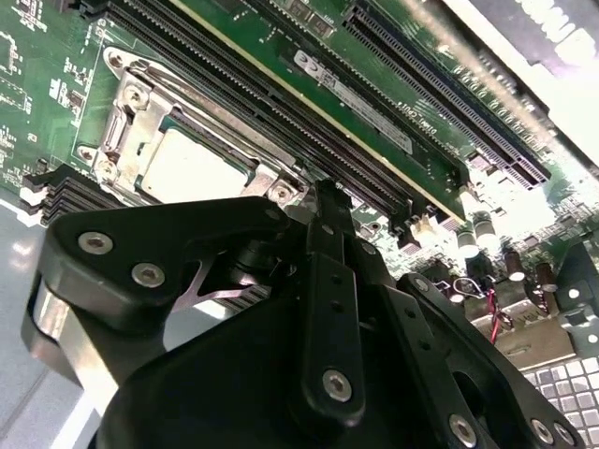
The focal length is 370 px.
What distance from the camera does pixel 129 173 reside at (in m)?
0.168

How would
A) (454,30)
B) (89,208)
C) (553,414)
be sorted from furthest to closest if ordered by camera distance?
1. (89,208)
2. (454,30)
3. (553,414)

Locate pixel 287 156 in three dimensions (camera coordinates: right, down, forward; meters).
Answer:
(-0.004, -0.027, 0.153)

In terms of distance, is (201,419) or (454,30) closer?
(201,419)

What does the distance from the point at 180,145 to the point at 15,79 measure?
0.076m

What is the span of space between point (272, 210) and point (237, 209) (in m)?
0.014

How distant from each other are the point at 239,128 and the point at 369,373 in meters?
0.106

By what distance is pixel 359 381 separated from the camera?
2.66 inches

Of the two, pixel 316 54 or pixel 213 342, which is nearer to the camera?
pixel 213 342

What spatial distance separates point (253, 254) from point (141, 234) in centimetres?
3.7

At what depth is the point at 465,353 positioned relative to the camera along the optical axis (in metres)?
0.099

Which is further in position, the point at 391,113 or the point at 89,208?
the point at 89,208

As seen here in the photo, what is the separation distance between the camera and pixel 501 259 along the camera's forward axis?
16.9 centimetres

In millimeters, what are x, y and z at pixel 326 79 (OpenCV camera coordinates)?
(8, -43, 111)

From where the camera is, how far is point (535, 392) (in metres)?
0.089

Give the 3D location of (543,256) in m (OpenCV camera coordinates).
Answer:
(0.109, 0.016, 0.163)

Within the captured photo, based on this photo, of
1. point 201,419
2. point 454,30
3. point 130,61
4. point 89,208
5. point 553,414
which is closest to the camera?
point 201,419

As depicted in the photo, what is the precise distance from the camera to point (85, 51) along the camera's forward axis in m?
0.139

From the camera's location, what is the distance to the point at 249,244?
10.8cm

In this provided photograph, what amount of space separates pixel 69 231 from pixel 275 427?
5.4cm

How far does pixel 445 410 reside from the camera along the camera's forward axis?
6.7 centimetres

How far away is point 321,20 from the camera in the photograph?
0.116 m

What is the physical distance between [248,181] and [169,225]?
0.072 metres
